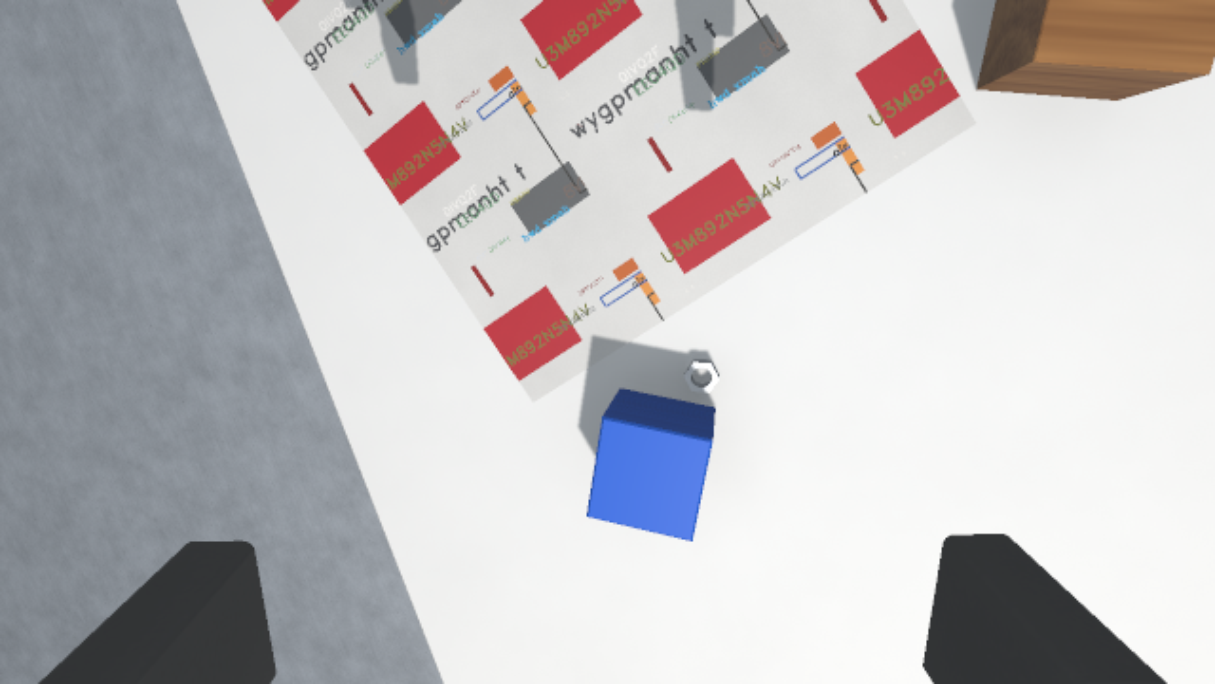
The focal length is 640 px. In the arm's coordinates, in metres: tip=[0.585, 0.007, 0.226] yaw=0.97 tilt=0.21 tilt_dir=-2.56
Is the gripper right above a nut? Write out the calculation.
Nut: pixel (701, 386)
Where the gripper would land: (686, 346)
Gap right in the image ≈ 0.007 m
Gap up in the image ≈ -0.016 m
Image right, in the arm's axes = (cos(yaw), sin(yaw)) = (cos(0.97), sin(0.97)) = (0.565, 0.825)
Image up, in the arm's axes = (-sin(yaw), cos(yaw)) = (-0.825, 0.565)
Move = gap right × image right + gap up × image up = 0.007 × (0.565, 0.825) + (-0.016) × (-0.825, 0.565) = (0.017, -0.003) m
New position = tip + move = (0.585, 0.007) + (0.017, -0.003) = (0.602, 0.004) m
Length of the move = √(0.017² + (-0.003)²) = 0.017 m
Lined up (within 0.02 m)? 0.017 < 0.02, so yes
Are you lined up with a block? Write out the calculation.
Block: pixel (652, 462)
Where the gripper would land: (686, 346)
Gap right in the image ≈ -0.010 m
Gap up in the image ≈ -0.036 m
Image right, in the arm's axes = (cos(yaw), sin(yaw)) = (cos(0.97), sin(0.97)) = (0.565, 0.825)
Image up, in the arm's axes = (-sin(yaw), cos(yaw)) = (-0.825, 0.565)
Move = gap right × image right + gap up × image up = -0.010 × (0.565, 0.825) + (-0.036) × (-0.825, 0.565) = (0.024, -0.029) m
New position = tip + move = (0.585, 0.007) + (0.024, -0.029) = (0.609, -0.022) m
Length of the move = √(0.024² + (-0.029)²) = 0.038 m
Lined up (within 0.02 m)? 0.038 ≥ 0.02, so no
